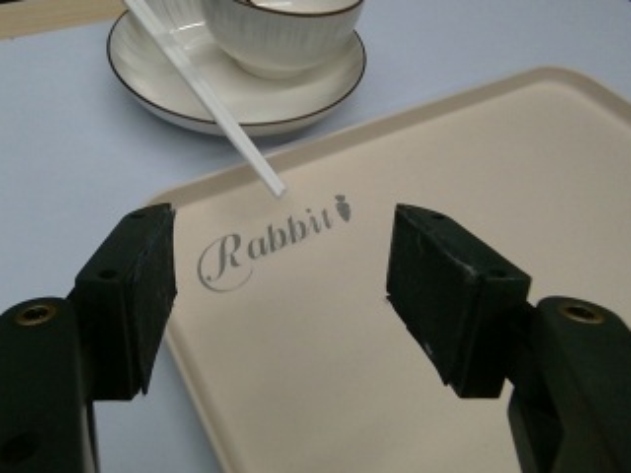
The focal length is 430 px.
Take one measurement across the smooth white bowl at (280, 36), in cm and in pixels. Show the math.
Real size: about 8.9 cm
Edge pixels: (217, 39), (350, 39)
Apparent size = 350 - 217 = 133 px
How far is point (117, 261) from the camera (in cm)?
7.9
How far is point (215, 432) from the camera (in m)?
0.174
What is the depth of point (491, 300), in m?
0.076
